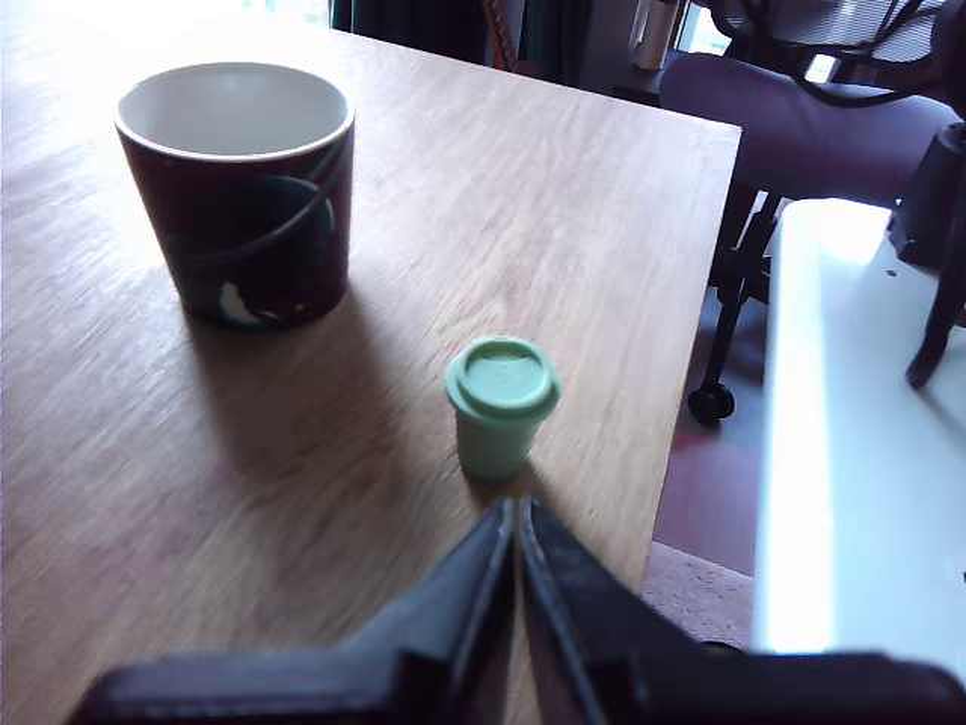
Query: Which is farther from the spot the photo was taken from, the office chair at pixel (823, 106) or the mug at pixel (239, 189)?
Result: The office chair.
